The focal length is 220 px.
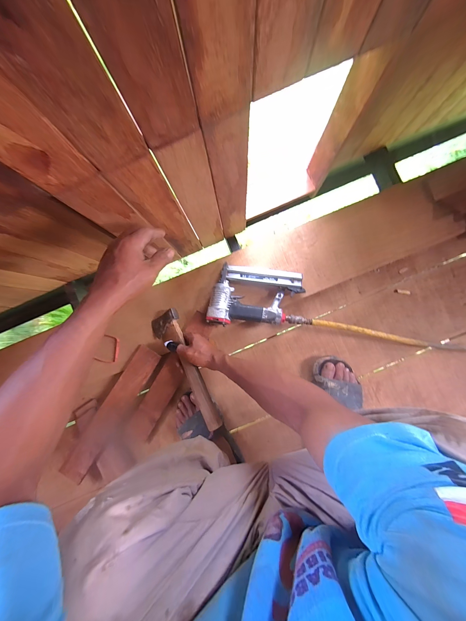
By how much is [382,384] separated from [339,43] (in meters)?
0.664

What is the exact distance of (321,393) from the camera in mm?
352

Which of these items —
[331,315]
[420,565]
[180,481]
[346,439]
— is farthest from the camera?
[331,315]

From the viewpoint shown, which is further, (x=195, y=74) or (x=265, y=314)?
(x=265, y=314)

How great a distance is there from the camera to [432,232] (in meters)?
0.585

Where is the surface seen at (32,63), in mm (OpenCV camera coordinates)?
(-146, -179, 161)

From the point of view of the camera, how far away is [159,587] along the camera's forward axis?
0.699 feet

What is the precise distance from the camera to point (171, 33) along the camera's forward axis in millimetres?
174

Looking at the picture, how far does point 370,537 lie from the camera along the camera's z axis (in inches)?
7.40

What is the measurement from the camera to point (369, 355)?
1.937 ft

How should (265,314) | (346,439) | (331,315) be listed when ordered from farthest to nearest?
(331,315), (265,314), (346,439)

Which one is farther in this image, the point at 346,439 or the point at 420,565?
the point at 346,439

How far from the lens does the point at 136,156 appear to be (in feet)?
0.875

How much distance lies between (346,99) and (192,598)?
28.70 inches

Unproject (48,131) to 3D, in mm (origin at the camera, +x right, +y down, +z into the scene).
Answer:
(-171, -166, 205)

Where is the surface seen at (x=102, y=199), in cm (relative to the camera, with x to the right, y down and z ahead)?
(-18.3, -15.6, 31.0)

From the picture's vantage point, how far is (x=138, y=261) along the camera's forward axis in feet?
1.049

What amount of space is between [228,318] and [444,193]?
0.629m

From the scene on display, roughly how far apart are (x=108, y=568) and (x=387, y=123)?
885 millimetres

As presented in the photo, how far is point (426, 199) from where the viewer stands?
57.9 centimetres

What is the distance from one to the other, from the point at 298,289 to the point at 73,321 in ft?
1.553

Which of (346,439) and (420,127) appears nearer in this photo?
(346,439)

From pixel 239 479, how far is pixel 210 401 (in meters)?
0.177
